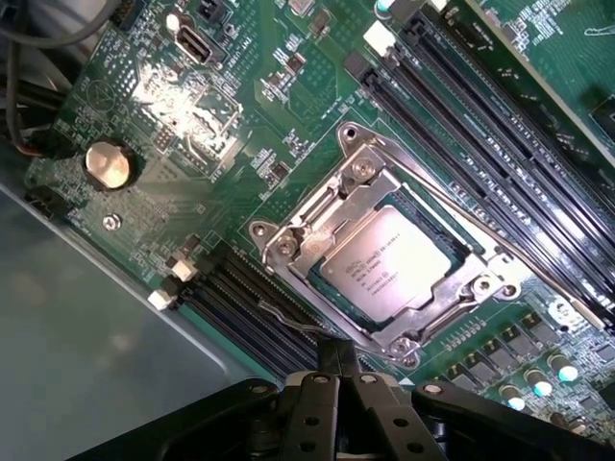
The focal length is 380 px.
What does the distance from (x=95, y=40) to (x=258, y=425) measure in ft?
0.54

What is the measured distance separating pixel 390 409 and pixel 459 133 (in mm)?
100

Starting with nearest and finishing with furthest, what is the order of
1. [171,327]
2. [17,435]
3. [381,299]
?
[381,299] → [171,327] → [17,435]

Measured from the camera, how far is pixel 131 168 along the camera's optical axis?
0.528ft

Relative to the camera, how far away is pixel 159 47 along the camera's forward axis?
145 mm

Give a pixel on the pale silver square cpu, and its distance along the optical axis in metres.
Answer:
(390, 268), 0.157 metres

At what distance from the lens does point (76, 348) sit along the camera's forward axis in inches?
7.78

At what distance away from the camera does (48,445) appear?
22.7cm

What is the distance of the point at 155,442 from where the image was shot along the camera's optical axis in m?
0.08

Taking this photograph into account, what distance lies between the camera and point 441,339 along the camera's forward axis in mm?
175

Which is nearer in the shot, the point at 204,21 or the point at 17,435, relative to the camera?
the point at 204,21

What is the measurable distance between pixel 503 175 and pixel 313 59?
0.274ft

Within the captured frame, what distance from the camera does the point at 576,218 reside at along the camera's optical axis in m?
0.14

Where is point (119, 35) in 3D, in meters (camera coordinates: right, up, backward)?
(-0.073, 0.078, -0.146)

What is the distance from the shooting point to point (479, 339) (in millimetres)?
172

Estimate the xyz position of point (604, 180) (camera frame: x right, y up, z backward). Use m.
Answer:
(0.100, 0.018, -0.125)

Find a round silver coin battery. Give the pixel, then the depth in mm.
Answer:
[108,163], 160 mm

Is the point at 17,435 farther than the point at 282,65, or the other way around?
the point at 17,435

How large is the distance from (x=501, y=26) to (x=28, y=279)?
231mm

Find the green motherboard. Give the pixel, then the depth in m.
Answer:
(220, 115), 0.152 m
